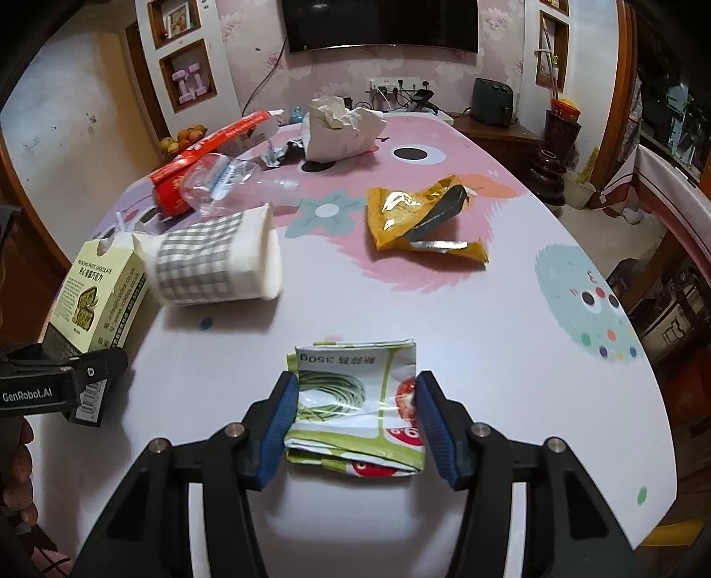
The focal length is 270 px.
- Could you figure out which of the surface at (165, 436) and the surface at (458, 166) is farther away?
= surface at (458, 166)
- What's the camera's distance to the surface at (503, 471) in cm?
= 5.4
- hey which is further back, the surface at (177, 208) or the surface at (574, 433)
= surface at (177, 208)
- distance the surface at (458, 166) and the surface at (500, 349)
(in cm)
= 22.5
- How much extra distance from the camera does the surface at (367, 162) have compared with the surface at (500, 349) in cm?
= 14.2
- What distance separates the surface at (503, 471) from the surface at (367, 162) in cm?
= 30.5
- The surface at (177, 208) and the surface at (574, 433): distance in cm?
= 38.3
